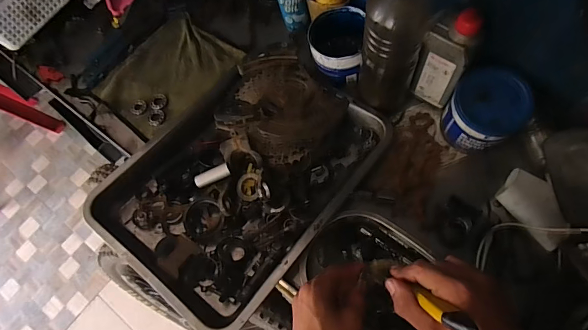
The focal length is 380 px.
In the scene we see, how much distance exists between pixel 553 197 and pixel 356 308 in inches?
13.30

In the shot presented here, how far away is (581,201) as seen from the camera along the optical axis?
0.475 m

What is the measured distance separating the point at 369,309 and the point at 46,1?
74.0 cm

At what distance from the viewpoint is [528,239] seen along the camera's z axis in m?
0.536

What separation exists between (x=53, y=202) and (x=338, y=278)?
5.104 feet

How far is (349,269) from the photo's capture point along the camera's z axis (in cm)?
44.5

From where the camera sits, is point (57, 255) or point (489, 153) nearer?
point (489, 153)

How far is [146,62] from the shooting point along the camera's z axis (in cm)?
72.4

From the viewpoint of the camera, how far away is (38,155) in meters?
1.683

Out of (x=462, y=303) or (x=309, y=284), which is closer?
(x=462, y=303)

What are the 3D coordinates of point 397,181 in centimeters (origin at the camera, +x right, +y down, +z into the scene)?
(15.9, 2.5, 57.3)

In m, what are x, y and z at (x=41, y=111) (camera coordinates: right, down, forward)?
(-1.060, -0.222, 1.641)

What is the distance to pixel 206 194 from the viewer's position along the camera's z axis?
1.873 ft

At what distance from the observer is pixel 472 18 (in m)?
0.466

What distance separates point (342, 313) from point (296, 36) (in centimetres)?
48.9

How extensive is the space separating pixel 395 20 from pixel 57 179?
5.409 feet

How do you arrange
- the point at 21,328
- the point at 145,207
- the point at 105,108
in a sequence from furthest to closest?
1. the point at 21,328
2. the point at 105,108
3. the point at 145,207

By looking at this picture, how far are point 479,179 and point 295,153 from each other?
29.0 centimetres

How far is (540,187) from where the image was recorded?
0.514m

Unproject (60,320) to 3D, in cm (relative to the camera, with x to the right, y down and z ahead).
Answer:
(-85.2, 57.0, 140.4)

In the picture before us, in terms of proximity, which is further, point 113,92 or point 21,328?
point 21,328

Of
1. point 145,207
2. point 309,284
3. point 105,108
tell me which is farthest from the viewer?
point 105,108

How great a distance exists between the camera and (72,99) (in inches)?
27.88
